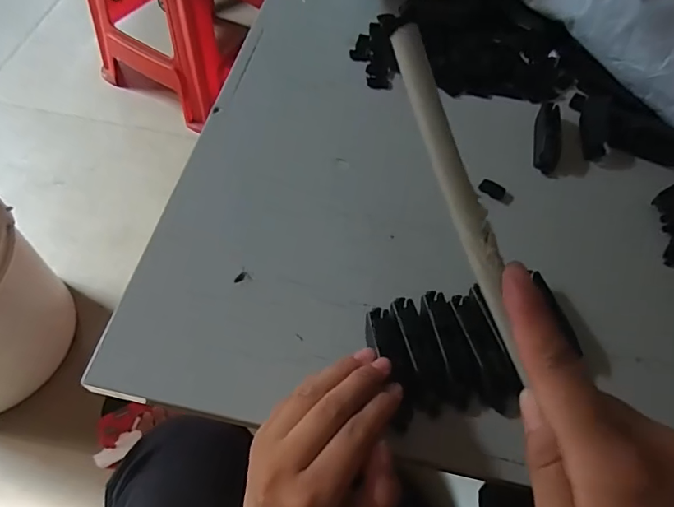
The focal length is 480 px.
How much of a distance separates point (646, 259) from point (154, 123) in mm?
1034

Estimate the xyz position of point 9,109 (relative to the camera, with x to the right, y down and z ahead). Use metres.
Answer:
(-0.789, -0.347, 1.157)

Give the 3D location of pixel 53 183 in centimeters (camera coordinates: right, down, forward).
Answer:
(-61.3, -15.2, 104.0)

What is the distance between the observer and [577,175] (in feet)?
1.361

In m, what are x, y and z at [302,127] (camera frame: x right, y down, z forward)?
(-0.029, -0.107, 0.411)

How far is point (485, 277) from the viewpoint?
0.199 metres

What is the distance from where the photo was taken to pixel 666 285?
0.366 m

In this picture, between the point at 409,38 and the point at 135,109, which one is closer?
the point at 409,38

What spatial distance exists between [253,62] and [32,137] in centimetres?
90.7

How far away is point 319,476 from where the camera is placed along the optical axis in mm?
230

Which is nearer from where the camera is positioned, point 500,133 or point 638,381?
point 638,381

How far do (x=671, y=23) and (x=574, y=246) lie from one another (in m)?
0.229

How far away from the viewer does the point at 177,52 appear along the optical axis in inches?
40.23

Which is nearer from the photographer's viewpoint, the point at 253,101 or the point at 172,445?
the point at 172,445

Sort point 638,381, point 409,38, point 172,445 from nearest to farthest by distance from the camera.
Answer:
point 409,38
point 638,381
point 172,445

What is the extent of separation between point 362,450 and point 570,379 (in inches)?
4.52

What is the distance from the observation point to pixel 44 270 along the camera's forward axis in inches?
32.10

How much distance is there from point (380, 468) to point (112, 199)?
97.3 cm

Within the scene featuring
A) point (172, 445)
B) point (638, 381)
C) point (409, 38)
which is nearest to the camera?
point (409, 38)

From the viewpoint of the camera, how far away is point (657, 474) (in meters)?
0.149

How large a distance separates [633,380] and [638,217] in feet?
0.467

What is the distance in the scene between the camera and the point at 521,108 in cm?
44.5

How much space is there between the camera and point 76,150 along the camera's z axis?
109.8 centimetres
